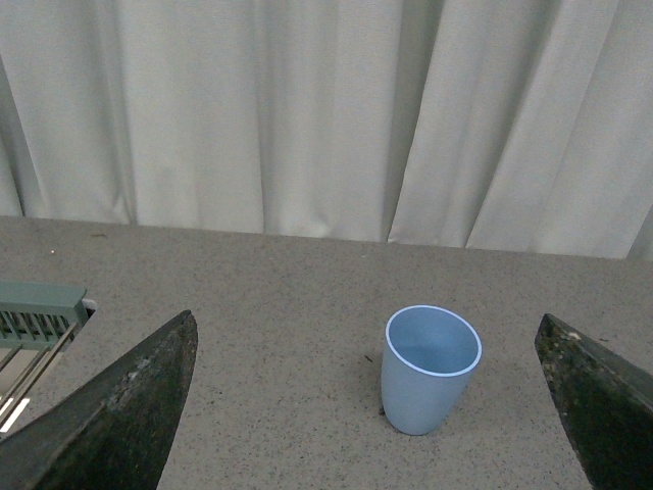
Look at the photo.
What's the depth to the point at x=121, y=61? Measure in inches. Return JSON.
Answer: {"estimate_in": 20}
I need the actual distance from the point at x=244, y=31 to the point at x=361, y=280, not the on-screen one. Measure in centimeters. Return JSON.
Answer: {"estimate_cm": 35}
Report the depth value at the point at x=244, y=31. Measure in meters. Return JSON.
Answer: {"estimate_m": 0.49}
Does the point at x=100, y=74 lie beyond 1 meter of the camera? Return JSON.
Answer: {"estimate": false}
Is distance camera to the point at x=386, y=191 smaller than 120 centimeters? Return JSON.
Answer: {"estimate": true}
